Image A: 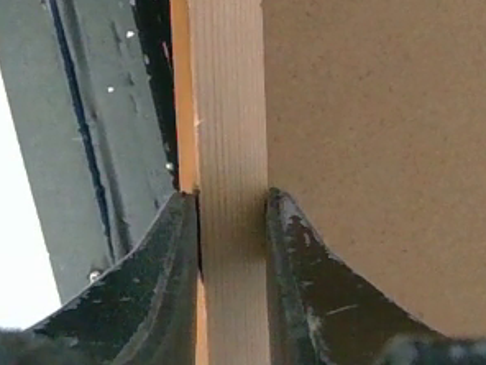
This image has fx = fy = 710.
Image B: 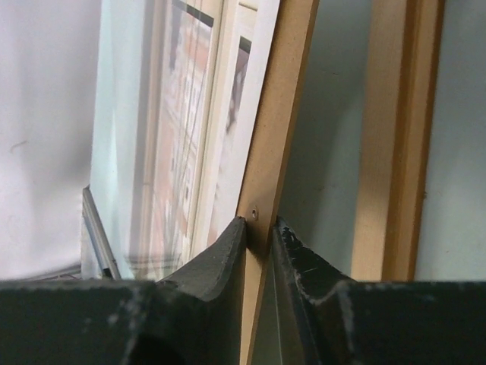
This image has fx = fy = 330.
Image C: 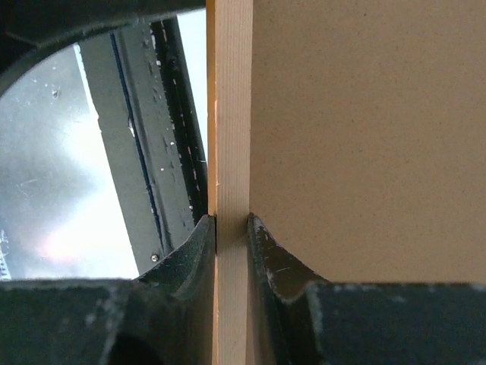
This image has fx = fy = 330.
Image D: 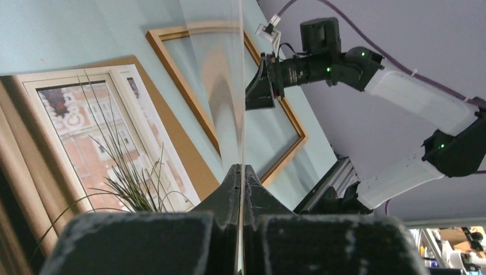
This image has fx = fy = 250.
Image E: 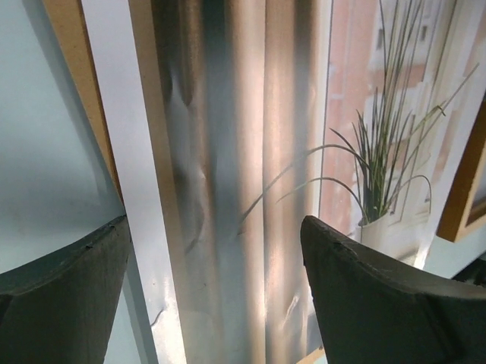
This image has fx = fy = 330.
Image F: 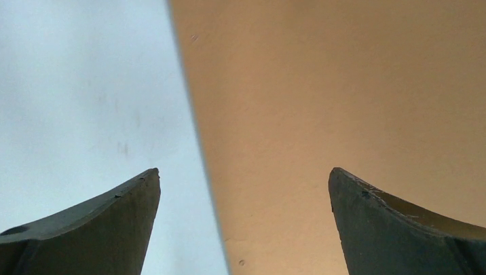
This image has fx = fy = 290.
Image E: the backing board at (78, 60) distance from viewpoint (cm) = 11.7
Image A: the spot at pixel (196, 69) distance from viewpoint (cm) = 12.5
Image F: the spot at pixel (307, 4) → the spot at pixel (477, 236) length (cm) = 21.0
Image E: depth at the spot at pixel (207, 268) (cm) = 18.8
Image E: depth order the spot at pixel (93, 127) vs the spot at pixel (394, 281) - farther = spot at pixel (93, 127)
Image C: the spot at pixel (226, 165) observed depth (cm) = 12.5
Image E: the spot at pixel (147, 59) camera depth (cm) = 13.3
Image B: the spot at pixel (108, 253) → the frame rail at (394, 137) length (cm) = 58.6
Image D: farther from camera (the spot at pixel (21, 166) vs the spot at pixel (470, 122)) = spot at pixel (470, 122)
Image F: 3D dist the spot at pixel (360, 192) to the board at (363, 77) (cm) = 15.9
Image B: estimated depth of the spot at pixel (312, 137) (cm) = 17.7
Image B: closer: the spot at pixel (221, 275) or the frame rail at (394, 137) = spot at pixel (221, 275)
